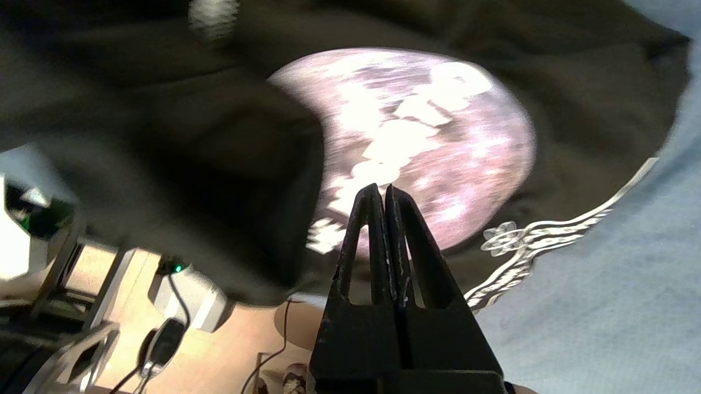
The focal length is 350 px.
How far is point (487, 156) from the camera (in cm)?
16.3
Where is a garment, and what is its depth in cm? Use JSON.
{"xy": [205, 138], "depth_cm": 13.4}
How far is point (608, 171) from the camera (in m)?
0.159
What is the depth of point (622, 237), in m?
0.245
